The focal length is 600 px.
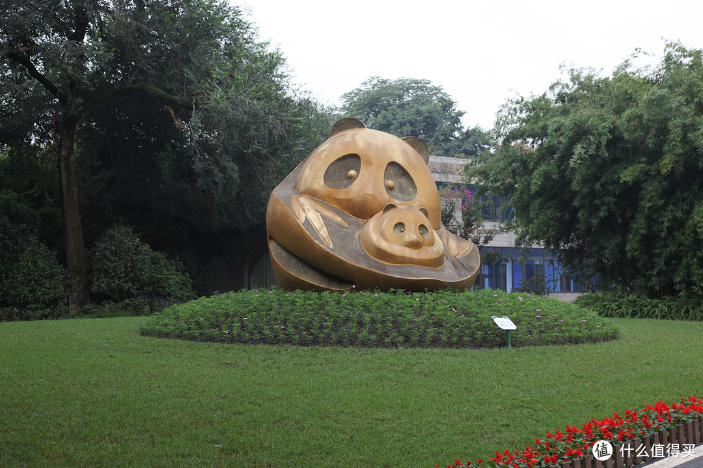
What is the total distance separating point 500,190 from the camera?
66.2 feet

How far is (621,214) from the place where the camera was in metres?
16.4

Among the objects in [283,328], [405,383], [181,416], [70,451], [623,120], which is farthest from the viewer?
[623,120]

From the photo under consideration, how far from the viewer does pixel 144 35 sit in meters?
17.1

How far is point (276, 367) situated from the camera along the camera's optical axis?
7.18 meters

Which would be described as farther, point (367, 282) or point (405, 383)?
point (367, 282)

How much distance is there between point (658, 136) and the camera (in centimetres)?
1506

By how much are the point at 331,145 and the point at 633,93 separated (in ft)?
29.2

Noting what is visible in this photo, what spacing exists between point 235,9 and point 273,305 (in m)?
12.9

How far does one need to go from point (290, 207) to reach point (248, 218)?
35.9 ft

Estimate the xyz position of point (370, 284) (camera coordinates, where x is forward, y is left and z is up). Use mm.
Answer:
(10234, -328, -863)

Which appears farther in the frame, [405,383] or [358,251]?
[358,251]

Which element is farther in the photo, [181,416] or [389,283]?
[389,283]

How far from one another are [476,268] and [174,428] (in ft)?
26.0

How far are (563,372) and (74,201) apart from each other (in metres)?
14.4

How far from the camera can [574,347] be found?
866 cm

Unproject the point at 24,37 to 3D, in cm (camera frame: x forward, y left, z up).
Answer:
(1442, 788, 474)

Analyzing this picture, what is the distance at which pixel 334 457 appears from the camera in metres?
4.19

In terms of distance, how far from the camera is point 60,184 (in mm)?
16891

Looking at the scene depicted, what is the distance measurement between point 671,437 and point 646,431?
0.26m

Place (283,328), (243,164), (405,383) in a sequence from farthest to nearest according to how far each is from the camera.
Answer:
(243,164) > (283,328) > (405,383)

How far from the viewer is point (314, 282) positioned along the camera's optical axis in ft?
35.2

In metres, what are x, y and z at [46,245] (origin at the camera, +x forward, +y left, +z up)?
(18.08, 9.21, -0.34)
